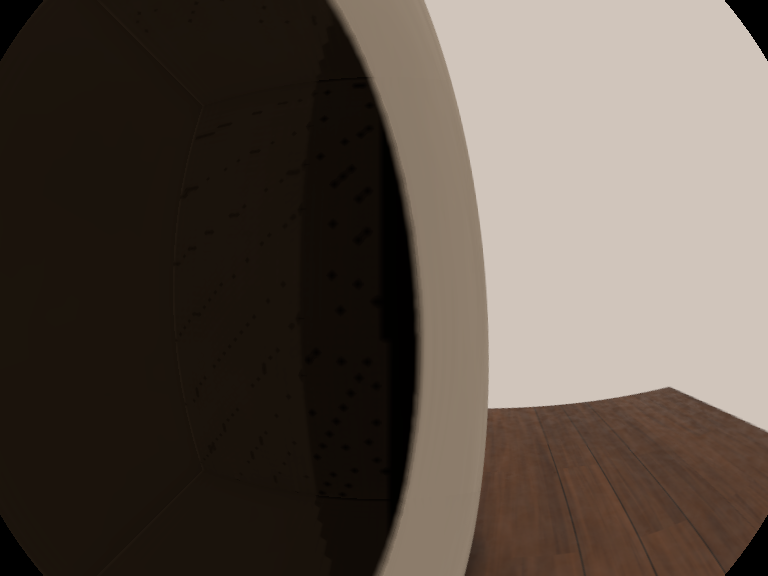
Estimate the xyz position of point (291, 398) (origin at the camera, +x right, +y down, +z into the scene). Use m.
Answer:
(-0.033, 0.039, 0.085)

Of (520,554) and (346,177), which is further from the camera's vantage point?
(520,554)

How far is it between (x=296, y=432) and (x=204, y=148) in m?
0.10

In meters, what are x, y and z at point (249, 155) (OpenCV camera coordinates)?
(-0.044, -0.043, 0.073)

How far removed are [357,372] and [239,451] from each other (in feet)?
0.25

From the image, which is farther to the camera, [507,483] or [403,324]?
[507,483]

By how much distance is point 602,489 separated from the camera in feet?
1.32

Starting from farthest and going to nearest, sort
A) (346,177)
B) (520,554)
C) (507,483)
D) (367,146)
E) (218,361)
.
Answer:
(507,483), (520,554), (367,146), (346,177), (218,361)

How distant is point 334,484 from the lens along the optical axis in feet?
0.33

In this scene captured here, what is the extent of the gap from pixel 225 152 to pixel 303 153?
42 millimetres

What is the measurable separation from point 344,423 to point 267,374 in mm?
55

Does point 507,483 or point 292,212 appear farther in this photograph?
point 507,483

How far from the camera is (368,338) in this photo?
0.15 meters

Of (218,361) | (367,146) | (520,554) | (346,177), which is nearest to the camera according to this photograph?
(218,361)

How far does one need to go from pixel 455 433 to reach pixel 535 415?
136.8 cm

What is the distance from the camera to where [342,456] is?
109mm

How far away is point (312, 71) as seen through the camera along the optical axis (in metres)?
0.10

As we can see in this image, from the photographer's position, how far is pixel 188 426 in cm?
4.8

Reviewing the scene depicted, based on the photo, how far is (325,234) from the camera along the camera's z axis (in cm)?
11.4

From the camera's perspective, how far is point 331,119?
0.396 ft

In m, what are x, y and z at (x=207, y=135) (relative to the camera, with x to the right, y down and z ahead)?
(-0.051, -0.044, 0.057)

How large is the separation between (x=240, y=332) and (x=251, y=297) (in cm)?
1.1

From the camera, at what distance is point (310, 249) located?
103mm
